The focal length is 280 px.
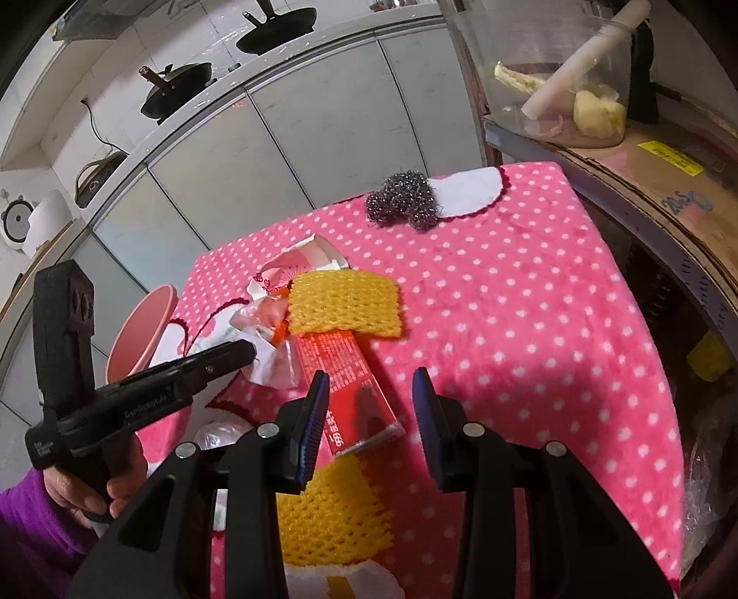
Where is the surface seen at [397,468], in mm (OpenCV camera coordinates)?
(16, 93, 140)

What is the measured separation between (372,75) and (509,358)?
2.707 ft

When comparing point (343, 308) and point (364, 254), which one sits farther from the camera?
point (364, 254)

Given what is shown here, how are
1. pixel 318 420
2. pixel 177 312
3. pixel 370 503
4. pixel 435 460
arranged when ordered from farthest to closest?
pixel 177 312 > pixel 370 503 > pixel 318 420 > pixel 435 460

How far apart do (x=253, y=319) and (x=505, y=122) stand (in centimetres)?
37.5

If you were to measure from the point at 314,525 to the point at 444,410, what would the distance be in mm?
104

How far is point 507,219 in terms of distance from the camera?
0.744ft

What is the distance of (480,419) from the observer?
0.465ft

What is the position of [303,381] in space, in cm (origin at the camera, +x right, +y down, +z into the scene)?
(-4.8, 5.7, 19.8)

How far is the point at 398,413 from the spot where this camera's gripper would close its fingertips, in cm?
4.8

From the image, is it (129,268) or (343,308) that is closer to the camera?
(343,308)

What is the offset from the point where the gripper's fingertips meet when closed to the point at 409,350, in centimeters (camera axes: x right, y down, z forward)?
(2.6, -0.5, 5.9)

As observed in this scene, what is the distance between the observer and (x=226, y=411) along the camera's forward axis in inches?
8.19

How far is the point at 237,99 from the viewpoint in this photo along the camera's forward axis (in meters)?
0.58

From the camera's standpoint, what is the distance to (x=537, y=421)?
0.13 m

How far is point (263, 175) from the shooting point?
76.1 cm

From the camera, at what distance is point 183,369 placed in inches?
5.10

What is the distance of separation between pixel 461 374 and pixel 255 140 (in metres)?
0.82

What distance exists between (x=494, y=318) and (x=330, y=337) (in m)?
0.11

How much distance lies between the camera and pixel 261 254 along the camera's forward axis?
0.34m

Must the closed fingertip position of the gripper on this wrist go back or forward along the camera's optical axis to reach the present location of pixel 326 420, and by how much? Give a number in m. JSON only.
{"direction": "forward", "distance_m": 0.020}

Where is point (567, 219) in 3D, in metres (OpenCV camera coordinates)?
(0.172, -0.073, 0.196)

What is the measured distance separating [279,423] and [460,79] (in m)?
0.98

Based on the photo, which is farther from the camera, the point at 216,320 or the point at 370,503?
the point at 216,320

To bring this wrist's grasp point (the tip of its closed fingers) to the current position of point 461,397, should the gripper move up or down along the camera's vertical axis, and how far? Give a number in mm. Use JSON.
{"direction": "down", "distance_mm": 19}

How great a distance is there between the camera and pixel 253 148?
0.69 meters

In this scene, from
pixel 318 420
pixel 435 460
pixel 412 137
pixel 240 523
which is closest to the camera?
pixel 240 523
